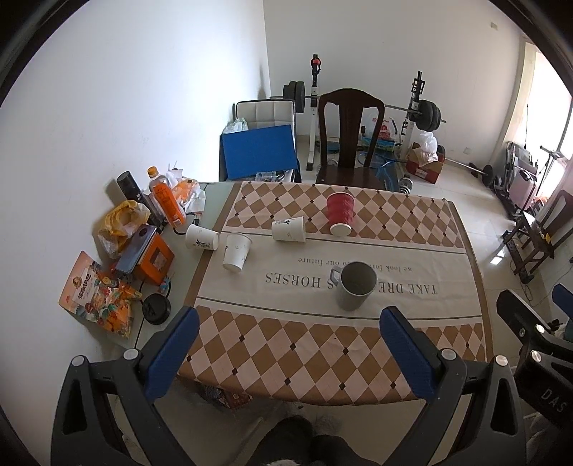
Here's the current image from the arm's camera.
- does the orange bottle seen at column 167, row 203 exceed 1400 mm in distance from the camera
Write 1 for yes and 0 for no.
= 0
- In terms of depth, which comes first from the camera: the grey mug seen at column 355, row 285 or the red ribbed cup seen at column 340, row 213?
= grey mug
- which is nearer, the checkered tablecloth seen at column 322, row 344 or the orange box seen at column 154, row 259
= checkered tablecloth
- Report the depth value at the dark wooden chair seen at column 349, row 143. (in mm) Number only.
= 1296
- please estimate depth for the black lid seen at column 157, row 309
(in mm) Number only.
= 505
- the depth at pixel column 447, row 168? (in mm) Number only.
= 2167
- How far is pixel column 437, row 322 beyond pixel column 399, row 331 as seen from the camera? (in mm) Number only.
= 379
